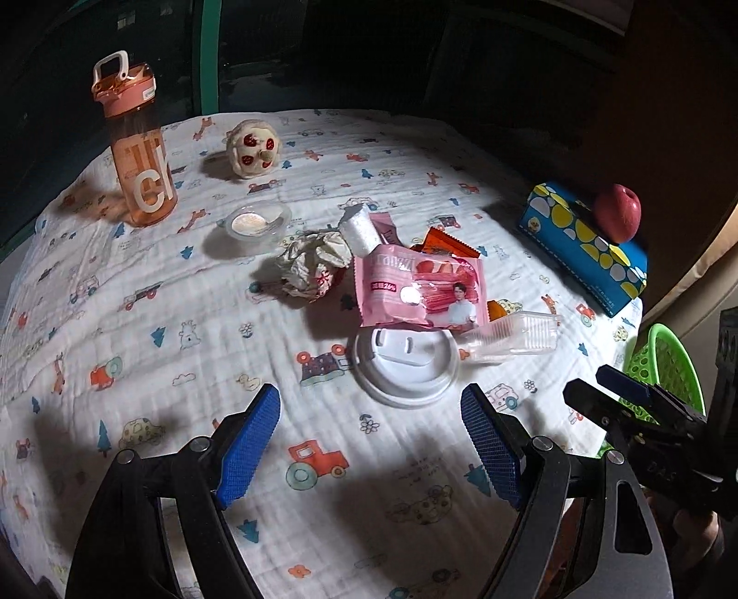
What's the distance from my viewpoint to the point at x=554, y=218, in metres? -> Roughly 0.332 m.
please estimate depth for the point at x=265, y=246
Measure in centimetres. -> I'd estimate 26.7 cm.
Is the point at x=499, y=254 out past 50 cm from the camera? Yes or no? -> no
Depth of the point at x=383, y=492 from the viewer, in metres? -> The depth is 0.172 m.
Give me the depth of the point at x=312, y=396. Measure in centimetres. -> Its depth is about 20.7 cm.
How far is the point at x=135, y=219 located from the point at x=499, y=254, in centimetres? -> The distance is about 49.3 cm.
